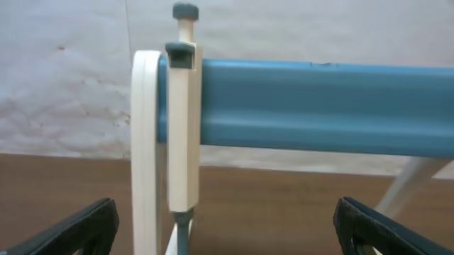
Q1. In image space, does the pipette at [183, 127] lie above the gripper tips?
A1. Yes.

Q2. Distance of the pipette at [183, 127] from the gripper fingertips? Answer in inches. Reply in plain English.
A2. The gap between the jaw tips and the pipette at [183, 127] is about 3 inches.

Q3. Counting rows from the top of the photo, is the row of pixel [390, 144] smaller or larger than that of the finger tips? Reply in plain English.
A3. The row number is smaller for pixel [390, 144].

